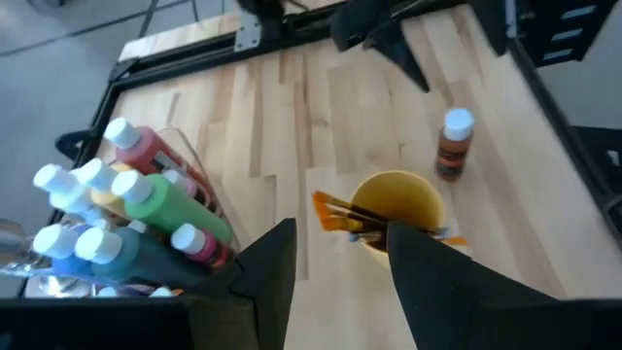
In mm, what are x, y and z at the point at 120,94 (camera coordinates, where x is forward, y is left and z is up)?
(663, 411, 177)

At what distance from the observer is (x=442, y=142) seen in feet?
1.116

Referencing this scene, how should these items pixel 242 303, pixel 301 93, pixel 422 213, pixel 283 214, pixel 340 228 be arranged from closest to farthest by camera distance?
pixel 242 303
pixel 340 228
pixel 422 213
pixel 283 214
pixel 301 93

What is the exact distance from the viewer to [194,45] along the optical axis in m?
0.656

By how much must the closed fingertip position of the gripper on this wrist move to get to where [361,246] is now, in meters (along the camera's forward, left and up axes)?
(0.265, -0.046, -0.062)

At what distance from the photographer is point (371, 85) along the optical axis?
0.500 metres

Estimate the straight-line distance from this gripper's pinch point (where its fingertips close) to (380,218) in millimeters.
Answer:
192

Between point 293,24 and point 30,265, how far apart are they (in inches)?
21.83

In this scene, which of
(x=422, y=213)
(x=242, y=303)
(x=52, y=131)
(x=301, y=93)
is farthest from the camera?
(x=52, y=131)

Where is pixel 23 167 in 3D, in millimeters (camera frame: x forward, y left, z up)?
(2102, 1957, 70)

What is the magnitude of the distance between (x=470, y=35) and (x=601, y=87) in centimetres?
123.1

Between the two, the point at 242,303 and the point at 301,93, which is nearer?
the point at 242,303

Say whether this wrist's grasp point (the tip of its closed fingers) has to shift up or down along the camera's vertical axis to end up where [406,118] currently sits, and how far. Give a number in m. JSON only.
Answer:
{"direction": "up", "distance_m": 0.105}

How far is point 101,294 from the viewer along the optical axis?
30.9cm

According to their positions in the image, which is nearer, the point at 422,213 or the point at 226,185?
the point at 422,213

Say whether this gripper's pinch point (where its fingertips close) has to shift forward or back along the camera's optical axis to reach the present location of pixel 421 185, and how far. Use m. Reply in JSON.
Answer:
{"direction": "forward", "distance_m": 0.177}

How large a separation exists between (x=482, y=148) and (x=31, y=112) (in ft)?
10.445

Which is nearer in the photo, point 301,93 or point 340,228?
point 340,228

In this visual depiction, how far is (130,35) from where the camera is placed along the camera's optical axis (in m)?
2.647

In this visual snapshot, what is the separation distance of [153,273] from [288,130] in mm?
280

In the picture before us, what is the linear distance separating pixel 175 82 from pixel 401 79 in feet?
1.466

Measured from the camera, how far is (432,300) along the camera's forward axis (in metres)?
0.074

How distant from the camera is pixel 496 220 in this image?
0.351 meters

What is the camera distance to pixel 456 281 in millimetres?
65

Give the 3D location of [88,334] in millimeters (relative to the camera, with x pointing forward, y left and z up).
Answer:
(36, 26, -18)

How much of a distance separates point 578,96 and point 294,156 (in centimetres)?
142.5

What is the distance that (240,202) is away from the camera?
45.0cm
